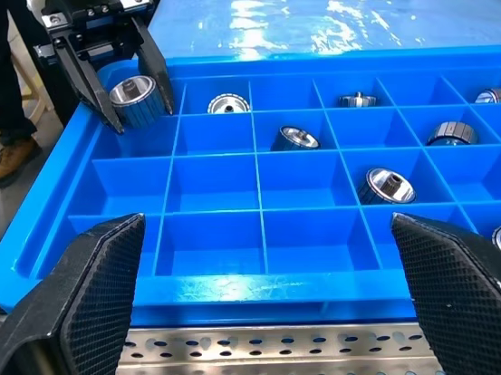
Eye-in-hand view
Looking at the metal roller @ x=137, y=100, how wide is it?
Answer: Close to 3 cm.
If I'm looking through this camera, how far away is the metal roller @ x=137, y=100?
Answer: Estimated at 23 cm.
